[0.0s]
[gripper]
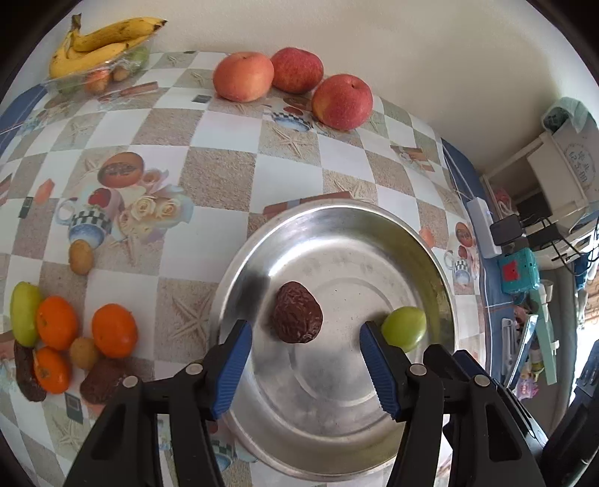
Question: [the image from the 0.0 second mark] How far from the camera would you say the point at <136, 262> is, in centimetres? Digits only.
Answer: 14.1

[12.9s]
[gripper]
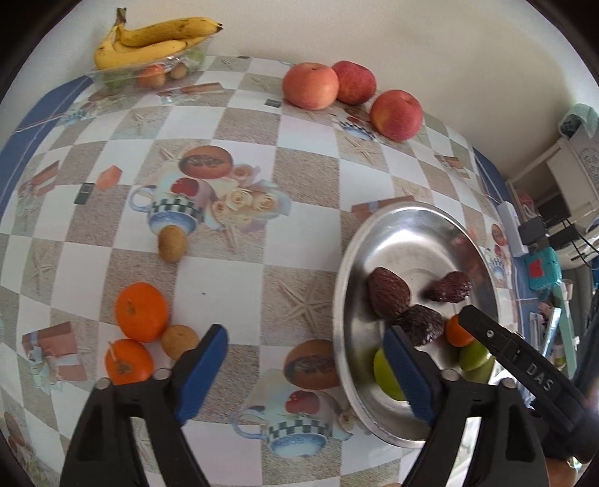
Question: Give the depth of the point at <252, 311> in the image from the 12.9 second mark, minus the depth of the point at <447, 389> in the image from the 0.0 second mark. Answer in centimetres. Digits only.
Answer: 9.7

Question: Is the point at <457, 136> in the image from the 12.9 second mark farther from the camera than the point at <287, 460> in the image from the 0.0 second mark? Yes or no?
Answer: yes

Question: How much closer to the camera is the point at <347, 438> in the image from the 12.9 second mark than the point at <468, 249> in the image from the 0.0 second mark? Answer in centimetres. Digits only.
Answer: 14.2

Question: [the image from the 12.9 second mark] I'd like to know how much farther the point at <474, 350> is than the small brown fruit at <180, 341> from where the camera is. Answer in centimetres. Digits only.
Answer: 5.9

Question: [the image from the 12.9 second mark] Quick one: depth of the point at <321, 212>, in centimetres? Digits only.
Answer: 20.6

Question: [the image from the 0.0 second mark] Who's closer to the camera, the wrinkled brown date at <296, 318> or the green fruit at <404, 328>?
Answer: wrinkled brown date

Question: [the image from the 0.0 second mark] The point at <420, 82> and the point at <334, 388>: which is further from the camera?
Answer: point at <420, 82>

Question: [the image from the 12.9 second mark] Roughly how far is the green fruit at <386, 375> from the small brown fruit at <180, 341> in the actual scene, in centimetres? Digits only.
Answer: 15.0

